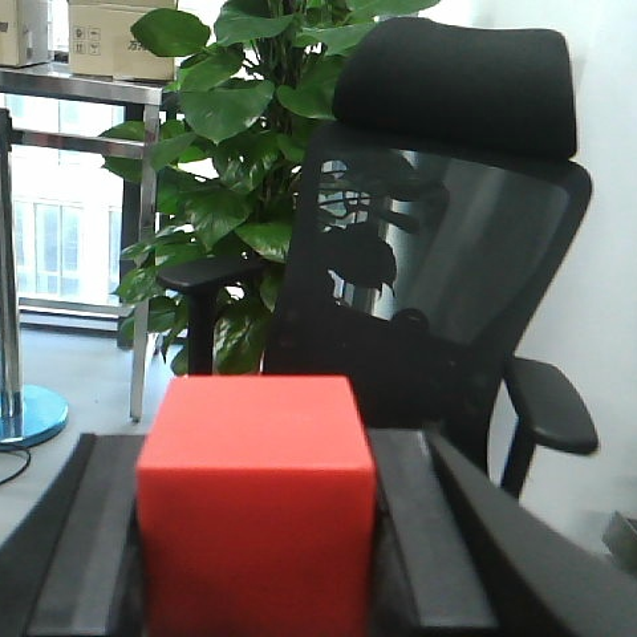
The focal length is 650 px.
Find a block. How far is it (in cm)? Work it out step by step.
Pixel: (255, 491)
Opposite edges: (137, 505), (376, 505)
Apparent span = 376 - 137 = 239 px
Real span ≈ 3.2 cm
Distance = focal length × real span / apparent span = 650 × 3.2 / 239 = 8.7 cm
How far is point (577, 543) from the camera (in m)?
1.317
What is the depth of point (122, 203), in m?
2.345
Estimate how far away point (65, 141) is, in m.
1.674
